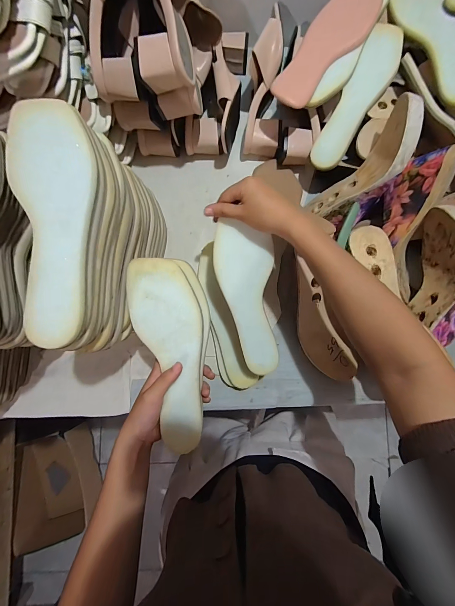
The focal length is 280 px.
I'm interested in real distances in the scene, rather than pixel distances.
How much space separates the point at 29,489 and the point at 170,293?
130.7cm

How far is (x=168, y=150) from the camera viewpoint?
19.95 inches

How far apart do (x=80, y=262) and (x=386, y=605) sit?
35.2cm

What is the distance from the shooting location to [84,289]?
277 mm

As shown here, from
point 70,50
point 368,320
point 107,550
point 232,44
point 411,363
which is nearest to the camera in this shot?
point 411,363

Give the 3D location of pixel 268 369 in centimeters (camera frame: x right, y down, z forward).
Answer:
(6.1, 9.4, 40.6)

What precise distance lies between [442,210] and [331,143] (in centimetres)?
19.3

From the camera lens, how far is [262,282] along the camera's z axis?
0.381 meters

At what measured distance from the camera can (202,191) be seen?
20.18 inches

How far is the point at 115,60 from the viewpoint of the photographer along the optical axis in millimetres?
367

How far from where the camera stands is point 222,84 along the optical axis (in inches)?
16.70

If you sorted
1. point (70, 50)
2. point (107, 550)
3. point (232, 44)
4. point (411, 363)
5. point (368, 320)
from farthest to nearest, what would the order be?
point (232, 44) > point (70, 50) > point (107, 550) > point (368, 320) > point (411, 363)

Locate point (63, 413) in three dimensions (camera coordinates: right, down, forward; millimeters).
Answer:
(-269, 181, 490)

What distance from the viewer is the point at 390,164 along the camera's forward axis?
1.170 ft

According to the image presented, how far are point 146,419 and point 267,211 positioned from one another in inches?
11.24

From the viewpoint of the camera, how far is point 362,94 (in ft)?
1.321

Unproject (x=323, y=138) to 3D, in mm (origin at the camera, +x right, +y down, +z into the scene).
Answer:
(156, -268, 433)

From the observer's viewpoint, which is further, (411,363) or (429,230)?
(429,230)

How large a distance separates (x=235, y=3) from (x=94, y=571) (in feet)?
2.698

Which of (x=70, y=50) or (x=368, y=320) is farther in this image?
(x=70, y=50)

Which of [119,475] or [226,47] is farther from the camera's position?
[226,47]

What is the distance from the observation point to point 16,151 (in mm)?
282

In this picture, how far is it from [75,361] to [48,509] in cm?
110.7
